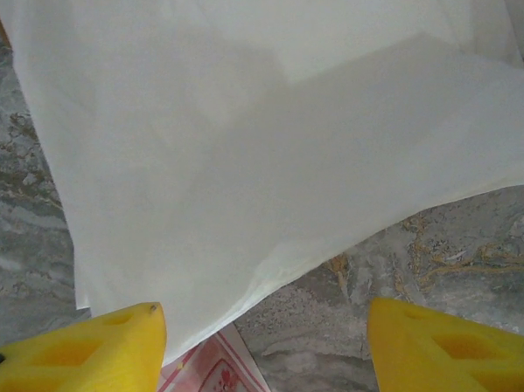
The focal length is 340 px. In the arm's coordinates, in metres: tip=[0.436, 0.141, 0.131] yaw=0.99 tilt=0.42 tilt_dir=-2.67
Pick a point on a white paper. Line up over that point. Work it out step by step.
White paper: pixel (233, 134)
Spot straight below the gripper: (284, 287)
Gap right in the picture ≈ -0.045 m
Gap up in the picture ≈ 0.042 m
Picture right, in the arm's axes = (cos(yaw), sin(yaw)) = (cos(0.99), sin(0.99)) = (0.549, 0.836)
Picture up, in the arm's axes = (-sin(yaw), cos(yaw)) = (-0.836, 0.549)
Move = gap right × picture right + gap up × picture up = -0.045 × (0.549, 0.836) + 0.042 × (-0.836, 0.549) = (-0.060, -0.015) m
Target = tip + move = (0.436, 0.141) + (-0.060, -0.015) = (0.376, 0.126) m
Length of the move = √((-0.060)² + (-0.015)²) = 0.062 m
Lined up already (within 0.02 m)? 0.062 ≥ 0.02, so no
